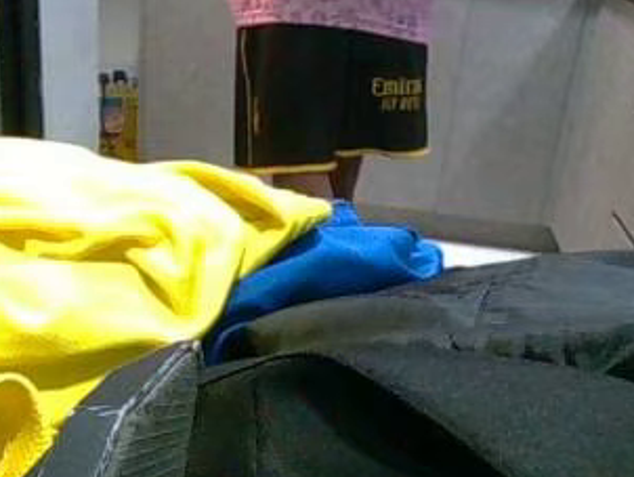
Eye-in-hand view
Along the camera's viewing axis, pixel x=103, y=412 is nine centimetres out.
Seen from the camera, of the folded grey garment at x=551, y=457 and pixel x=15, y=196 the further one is pixel x=15, y=196.
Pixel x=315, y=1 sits one hundred seventeen centimetres from the camera.
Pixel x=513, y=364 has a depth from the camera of twelve centimetres.
